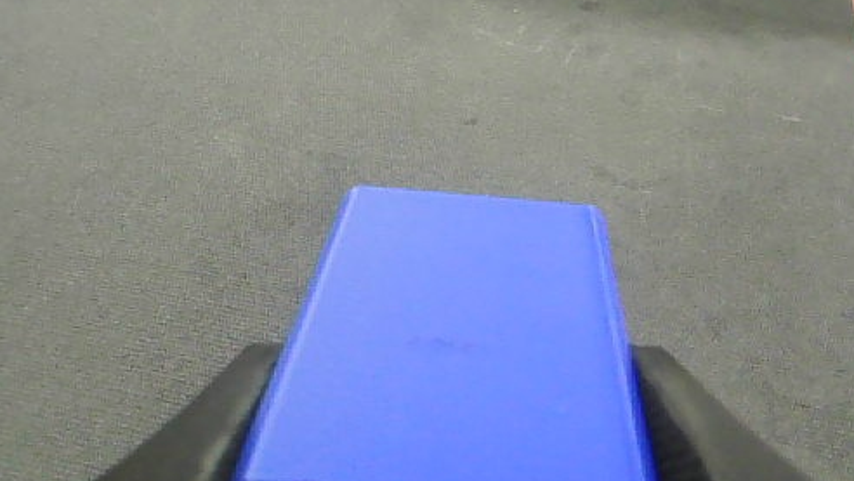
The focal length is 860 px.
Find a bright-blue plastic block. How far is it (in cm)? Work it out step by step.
Location: (448, 469)
Endpoints: (257, 413), (641, 413)
Apparent span = 641 − 257 = 384 px
Physical span ≈ 4.5 cm
Distance from the camera = focal length × physical span ÷ apparent span = 860 × 4.5 ÷ 384 = 10.1 cm
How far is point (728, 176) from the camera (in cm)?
46.2
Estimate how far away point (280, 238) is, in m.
0.41
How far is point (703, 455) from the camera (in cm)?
9.2
